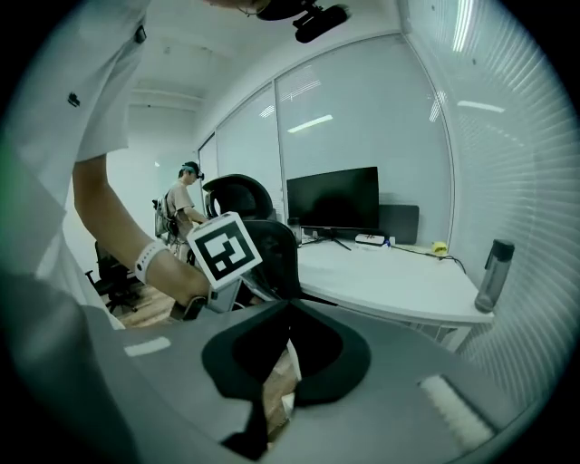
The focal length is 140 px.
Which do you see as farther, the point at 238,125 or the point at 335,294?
the point at 238,125

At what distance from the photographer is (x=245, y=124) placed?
1377 mm

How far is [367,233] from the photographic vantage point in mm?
790

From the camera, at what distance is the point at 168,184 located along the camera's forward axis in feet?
7.181

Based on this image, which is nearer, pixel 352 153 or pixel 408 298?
pixel 408 298

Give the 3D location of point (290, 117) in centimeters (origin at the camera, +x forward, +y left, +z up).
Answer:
(100.6, -1.5, 101.5)

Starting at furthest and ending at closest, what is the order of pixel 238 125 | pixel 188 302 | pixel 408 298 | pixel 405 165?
1. pixel 238 125
2. pixel 405 165
3. pixel 408 298
4. pixel 188 302

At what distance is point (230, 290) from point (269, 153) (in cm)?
138.3

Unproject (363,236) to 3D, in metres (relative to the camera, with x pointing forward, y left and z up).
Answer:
(0.769, -0.453, -0.024)

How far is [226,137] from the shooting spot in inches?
65.58

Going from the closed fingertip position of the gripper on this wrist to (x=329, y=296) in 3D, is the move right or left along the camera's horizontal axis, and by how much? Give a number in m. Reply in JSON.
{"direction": "right", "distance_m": 0.144}

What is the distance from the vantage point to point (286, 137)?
1.079m

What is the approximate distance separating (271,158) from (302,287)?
3.969 ft

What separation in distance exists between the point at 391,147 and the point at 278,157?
0.917 m

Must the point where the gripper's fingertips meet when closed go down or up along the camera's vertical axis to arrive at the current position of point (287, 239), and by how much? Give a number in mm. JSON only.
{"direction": "up", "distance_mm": 33}

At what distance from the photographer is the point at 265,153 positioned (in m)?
1.265

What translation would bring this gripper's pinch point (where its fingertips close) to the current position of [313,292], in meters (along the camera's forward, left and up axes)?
(0.370, -0.096, -0.168)

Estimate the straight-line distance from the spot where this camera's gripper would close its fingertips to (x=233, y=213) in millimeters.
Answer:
111

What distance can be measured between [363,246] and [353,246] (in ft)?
0.242

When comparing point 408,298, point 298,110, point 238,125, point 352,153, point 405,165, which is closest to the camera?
point 408,298

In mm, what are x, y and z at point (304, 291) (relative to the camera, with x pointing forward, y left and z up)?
(517, -60, -234)

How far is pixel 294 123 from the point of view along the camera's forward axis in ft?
3.273

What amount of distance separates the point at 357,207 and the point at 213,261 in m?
0.791

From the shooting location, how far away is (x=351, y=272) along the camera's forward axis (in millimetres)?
528

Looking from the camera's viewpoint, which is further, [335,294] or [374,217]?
[374,217]

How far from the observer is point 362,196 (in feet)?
2.336

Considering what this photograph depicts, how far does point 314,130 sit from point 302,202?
0.590m
